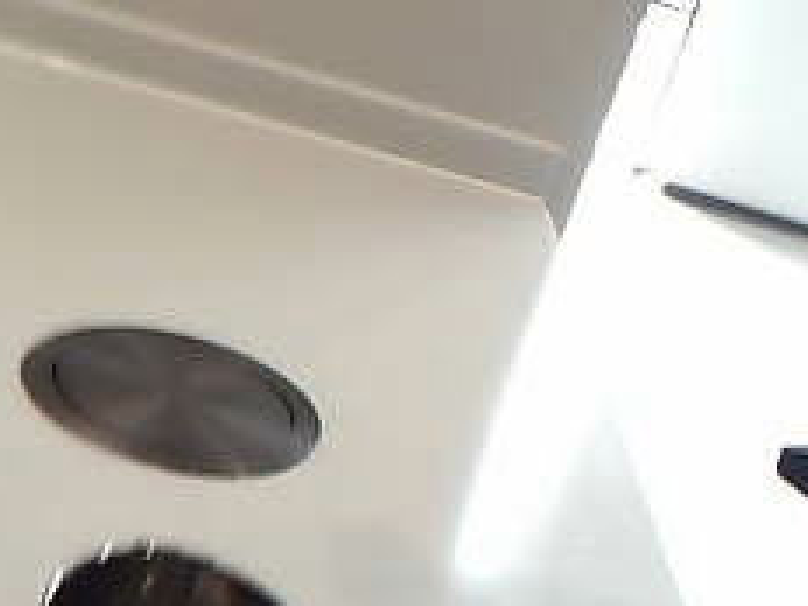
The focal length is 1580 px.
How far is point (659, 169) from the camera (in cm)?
426.7
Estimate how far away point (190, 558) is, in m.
0.541
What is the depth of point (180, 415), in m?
0.860
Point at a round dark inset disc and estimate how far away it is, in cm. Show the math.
Position in the image: (183, 404)
Endpoints: (22, 363), (317, 437)
Apparent size = sqrt((317 - 22)**2 + (437 - 363)**2) = 304 px
Actual size ~ 16.5 cm
Depth = focal length * actual size / apparent size = 1580 * 16.5 / 304 = 85.8 cm
